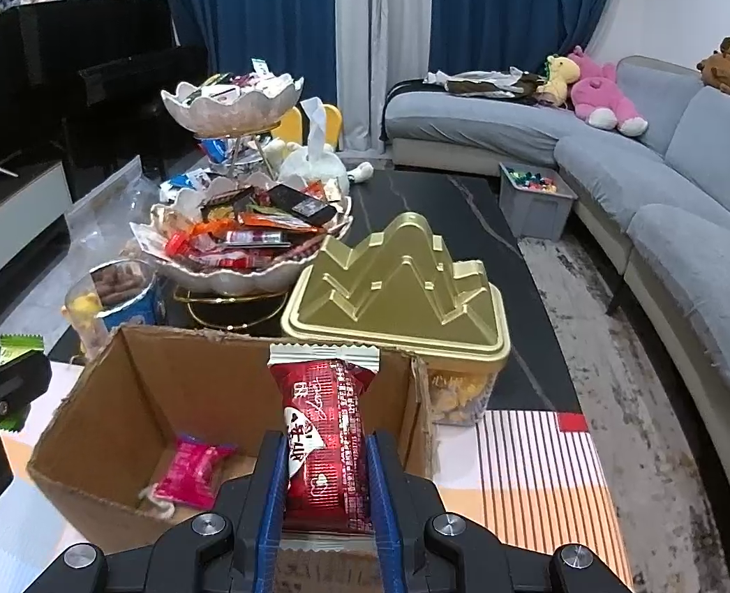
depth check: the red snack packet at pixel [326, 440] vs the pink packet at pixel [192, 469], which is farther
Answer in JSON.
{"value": "pink packet"}
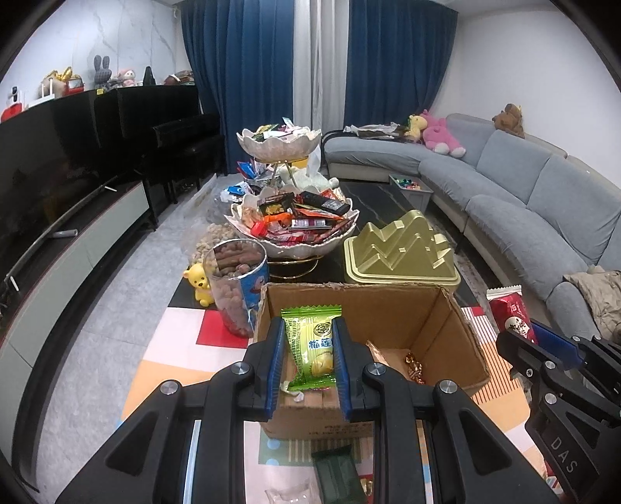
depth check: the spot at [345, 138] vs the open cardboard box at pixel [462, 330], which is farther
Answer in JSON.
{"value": "spot at [345, 138]"}
